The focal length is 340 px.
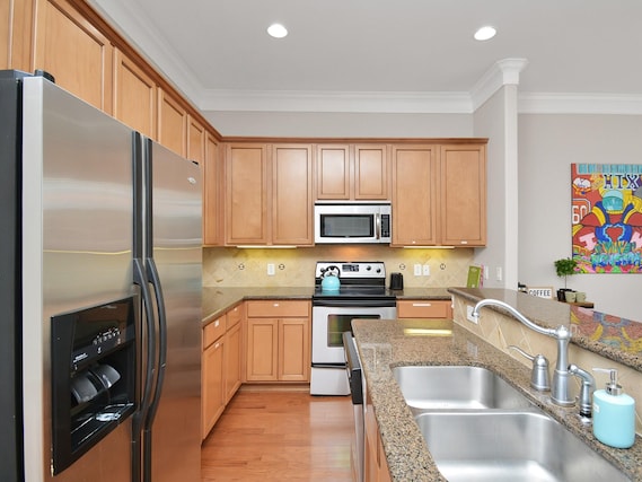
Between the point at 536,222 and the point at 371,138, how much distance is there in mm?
1940

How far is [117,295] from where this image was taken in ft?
3.42

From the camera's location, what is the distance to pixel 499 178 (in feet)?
10.0

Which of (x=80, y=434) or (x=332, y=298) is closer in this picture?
(x=80, y=434)

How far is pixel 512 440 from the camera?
94 centimetres

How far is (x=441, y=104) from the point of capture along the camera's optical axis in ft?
11.7

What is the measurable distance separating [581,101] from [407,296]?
2775mm

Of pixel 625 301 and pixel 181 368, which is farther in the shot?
pixel 625 301

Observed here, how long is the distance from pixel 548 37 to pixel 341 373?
3189 mm

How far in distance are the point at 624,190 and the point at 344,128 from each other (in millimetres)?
2993

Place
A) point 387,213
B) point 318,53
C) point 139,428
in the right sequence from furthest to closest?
point 387,213 → point 318,53 → point 139,428

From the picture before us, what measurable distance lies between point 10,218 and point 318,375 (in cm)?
270

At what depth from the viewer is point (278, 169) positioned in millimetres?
3400

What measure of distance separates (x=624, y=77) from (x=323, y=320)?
359cm

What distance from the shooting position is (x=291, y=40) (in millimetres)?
2608

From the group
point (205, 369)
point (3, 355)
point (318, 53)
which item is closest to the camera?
point (3, 355)

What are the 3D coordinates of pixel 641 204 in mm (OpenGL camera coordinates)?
(3329, 376, -3435)

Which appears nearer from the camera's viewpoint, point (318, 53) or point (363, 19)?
point (363, 19)

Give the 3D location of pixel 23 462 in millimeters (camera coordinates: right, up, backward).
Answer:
(-681, -506, -804)

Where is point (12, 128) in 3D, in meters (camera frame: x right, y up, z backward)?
(-0.71, 0.26, -0.81)

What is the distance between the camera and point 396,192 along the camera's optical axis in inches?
133

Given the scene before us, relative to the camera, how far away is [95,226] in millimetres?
956

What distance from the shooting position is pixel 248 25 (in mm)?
2449
